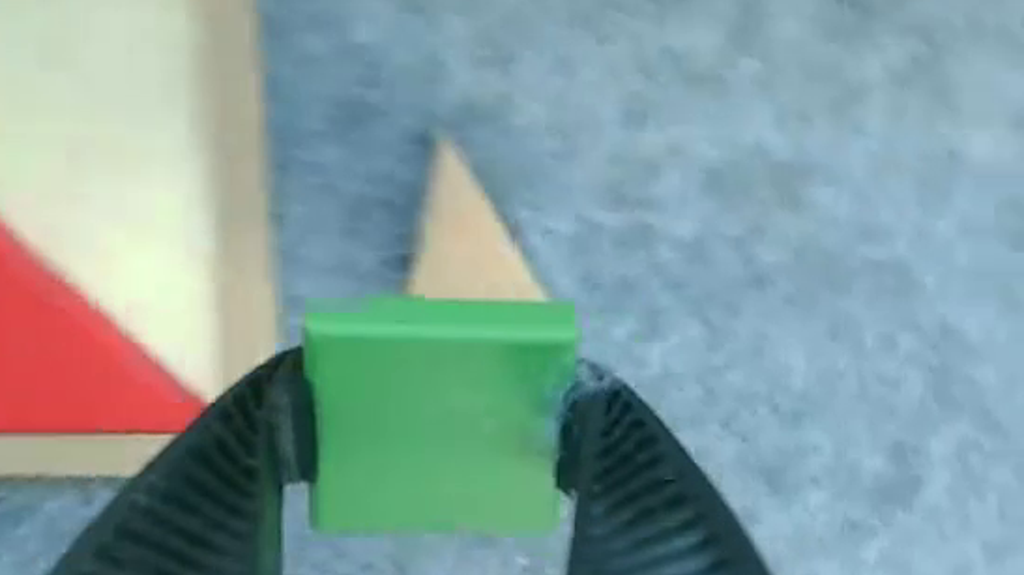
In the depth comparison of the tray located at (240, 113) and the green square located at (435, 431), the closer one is the green square.
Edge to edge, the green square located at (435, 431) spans 0.034m.
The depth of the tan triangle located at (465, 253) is 0.171m.
